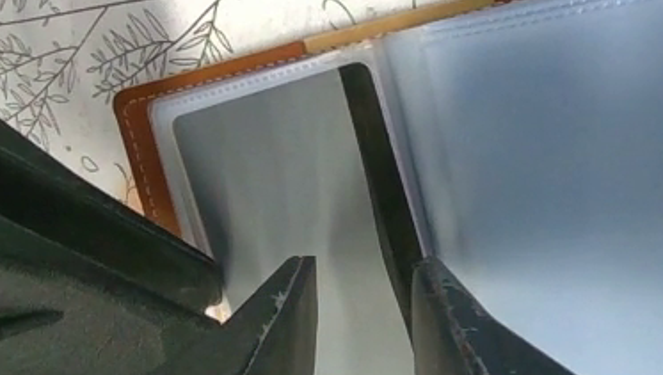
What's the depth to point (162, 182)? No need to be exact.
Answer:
I'd estimate 0.20 metres.
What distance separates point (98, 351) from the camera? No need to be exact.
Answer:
0.15 metres from the camera.
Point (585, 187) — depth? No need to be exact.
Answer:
The camera is 0.14 metres from point (585, 187).
